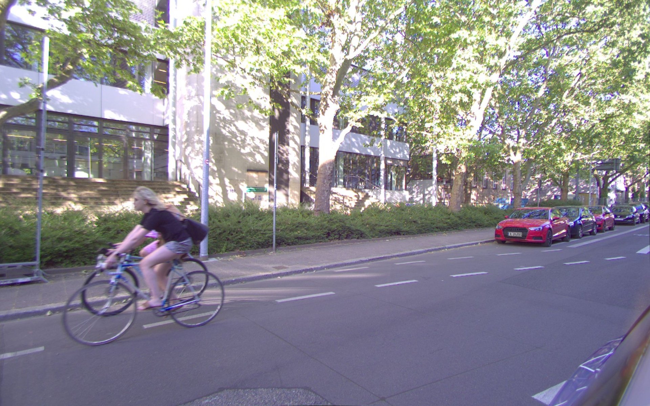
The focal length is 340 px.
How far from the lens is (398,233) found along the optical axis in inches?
527

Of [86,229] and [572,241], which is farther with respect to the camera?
[572,241]

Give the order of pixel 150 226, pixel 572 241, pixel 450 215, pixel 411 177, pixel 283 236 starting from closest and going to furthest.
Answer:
pixel 150 226 < pixel 283 236 < pixel 572 241 < pixel 450 215 < pixel 411 177

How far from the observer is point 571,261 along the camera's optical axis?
8.77 meters

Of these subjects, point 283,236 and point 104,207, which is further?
point 104,207

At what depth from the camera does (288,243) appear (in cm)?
995

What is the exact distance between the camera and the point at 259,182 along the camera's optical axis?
18.2 meters

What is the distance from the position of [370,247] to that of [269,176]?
31.6 feet

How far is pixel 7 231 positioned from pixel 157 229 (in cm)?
476

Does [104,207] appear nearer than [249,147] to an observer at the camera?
Yes

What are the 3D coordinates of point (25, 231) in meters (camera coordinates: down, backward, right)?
(0.60, -6.50, -5.70)

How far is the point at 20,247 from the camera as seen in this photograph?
6.18m

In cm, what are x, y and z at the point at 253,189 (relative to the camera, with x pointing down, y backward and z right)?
(-49, -1796, -360)

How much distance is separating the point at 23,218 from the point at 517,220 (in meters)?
14.8

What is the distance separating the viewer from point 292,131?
64.1ft

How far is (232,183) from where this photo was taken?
56.4 ft

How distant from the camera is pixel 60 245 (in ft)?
21.2

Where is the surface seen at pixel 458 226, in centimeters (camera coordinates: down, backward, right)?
(124, -1602, 659)

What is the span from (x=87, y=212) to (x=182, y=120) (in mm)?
9879

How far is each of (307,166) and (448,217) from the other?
931 cm

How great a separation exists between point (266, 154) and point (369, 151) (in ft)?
47.7

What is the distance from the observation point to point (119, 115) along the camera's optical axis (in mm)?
18161

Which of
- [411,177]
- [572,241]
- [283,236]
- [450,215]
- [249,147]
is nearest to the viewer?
[283,236]
